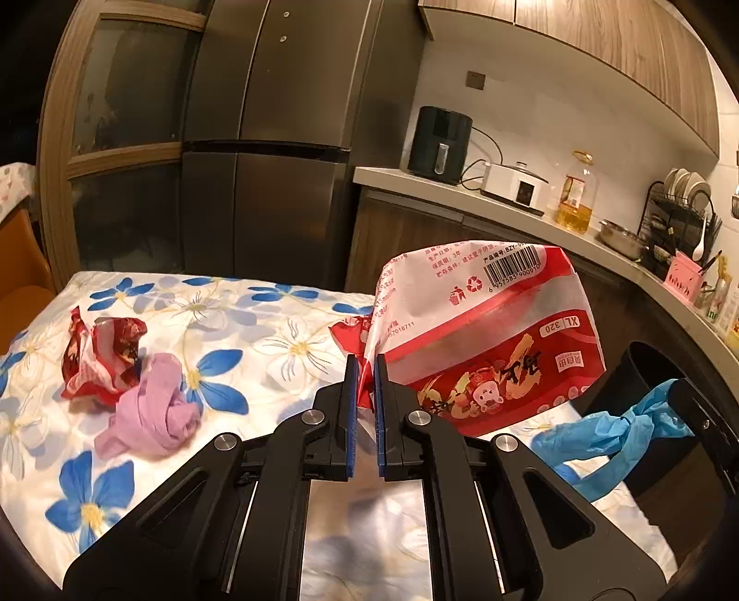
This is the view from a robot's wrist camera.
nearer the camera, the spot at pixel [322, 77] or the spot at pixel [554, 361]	spot at pixel [554, 361]
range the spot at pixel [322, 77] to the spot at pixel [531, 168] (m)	0.997
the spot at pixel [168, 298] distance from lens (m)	0.302
